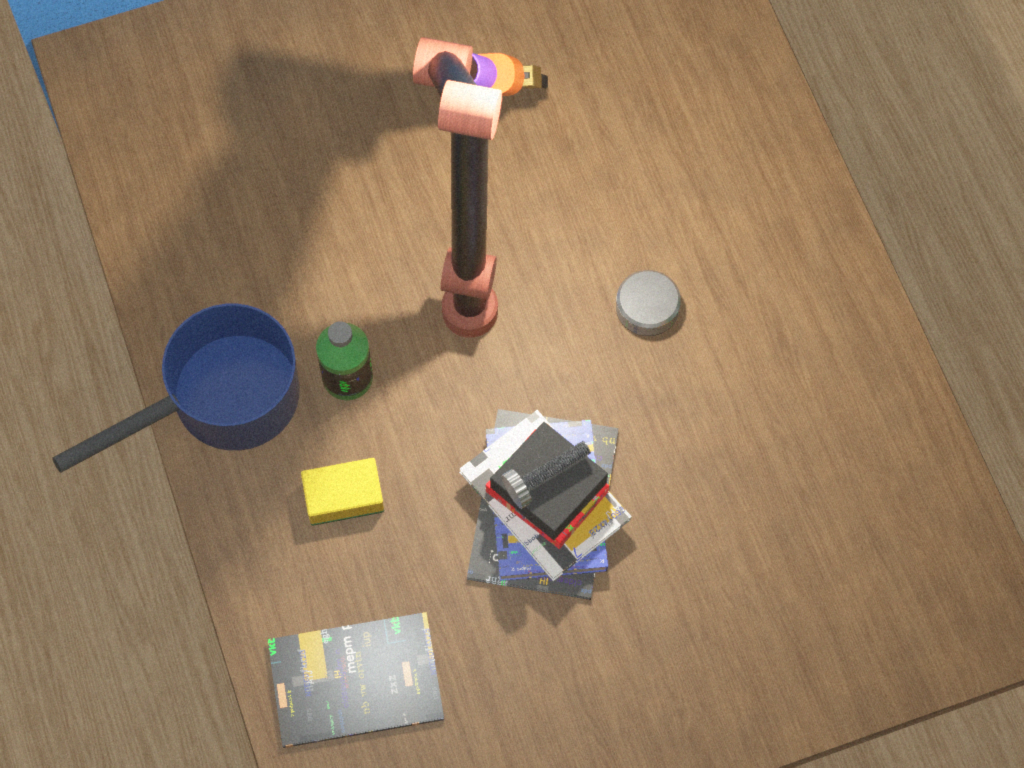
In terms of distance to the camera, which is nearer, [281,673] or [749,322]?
[281,673]

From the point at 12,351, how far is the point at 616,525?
1521 millimetres

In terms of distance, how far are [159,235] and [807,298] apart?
88.0 cm

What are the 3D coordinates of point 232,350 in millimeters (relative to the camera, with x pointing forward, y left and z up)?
(2844, 370, 44)

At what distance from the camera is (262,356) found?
2.84m

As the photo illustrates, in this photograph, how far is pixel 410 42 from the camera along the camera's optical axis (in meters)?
3.03

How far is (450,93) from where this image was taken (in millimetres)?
2407

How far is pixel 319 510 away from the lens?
8.925 feet

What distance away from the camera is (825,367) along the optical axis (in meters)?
2.84

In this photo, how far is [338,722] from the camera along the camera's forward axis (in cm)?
264.7

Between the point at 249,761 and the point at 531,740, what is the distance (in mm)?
1013

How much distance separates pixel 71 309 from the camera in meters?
3.85

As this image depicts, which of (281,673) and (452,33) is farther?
(452,33)

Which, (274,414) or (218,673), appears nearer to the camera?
(274,414)

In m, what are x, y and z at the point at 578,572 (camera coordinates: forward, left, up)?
(2.721, -0.084, -0.239)

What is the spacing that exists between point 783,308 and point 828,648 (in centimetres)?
47.0

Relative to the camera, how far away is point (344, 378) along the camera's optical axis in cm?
275.3
